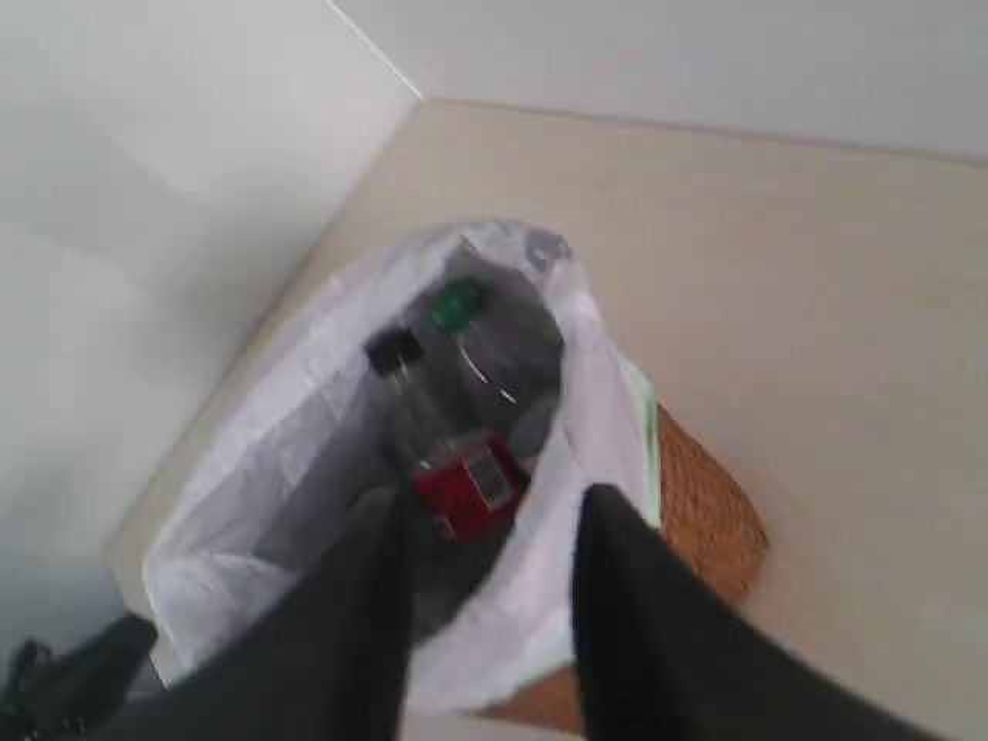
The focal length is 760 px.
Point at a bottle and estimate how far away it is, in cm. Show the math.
Pixel: (465, 474)
Endpoints: (377, 335), (496, 527)
Size in pixels = sqrt((496 - 377)^2 + (527 - 335)^2) = 226 px
Real size ≈ 13.2 cm
Distance from the camera = focal length * real size / size in pixels = 760 * 13.2 / 226 = 44.4 cm
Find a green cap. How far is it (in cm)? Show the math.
Pixel: (460, 301)
Endpoints: (437, 326), (479, 285)
Size in pixels = sqrt((479 - 437)^2 + (326 - 285)^2) = 59 px
Real size ≈ 3.4 cm
Distance from the camera = focal length * real size / size in pixels = 760 * 3.4 / 59 = 43.8 cm
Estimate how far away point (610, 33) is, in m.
0.595
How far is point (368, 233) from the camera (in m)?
0.947
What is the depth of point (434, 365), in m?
0.461
